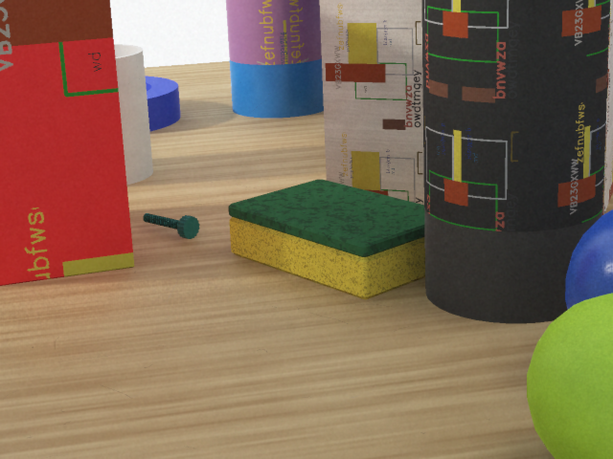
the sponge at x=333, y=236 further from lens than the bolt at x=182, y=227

No.

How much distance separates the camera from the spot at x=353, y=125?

65.6 cm.

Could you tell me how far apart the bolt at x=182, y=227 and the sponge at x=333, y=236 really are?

11.3 cm.

